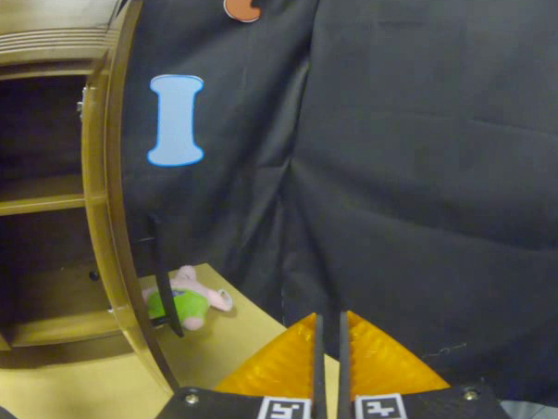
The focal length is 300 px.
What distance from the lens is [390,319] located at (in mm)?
875

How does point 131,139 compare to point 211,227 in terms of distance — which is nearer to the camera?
point 131,139

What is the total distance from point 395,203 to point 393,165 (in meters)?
0.126

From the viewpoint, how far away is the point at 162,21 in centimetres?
67.2

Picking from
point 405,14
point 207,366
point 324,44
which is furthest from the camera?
point 324,44

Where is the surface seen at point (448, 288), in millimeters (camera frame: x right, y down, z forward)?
(470, 266, 712)

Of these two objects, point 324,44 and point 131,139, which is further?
point 324,44

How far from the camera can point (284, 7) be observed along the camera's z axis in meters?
0.876

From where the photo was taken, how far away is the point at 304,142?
103.4cm

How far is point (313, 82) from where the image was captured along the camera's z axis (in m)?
0.968

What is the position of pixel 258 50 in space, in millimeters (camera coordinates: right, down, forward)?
(-93, -619, 890)

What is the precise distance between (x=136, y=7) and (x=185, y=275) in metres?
0.773

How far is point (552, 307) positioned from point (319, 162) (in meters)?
0.903

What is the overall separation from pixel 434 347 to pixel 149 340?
89.3 cm

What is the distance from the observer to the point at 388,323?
0.884m

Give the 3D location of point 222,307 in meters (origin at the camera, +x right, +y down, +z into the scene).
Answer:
(-0.146, 0.271, 0.685)

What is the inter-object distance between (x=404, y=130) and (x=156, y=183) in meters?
0.752

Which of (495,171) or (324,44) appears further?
(324,44)

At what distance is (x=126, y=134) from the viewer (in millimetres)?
745

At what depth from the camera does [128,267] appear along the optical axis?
19.0 cm

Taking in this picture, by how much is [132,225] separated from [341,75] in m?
0.863

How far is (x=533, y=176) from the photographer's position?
500 millimetres

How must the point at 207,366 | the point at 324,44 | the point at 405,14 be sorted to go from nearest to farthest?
the point at 207,366
the point at 405,14
the point at 324,44
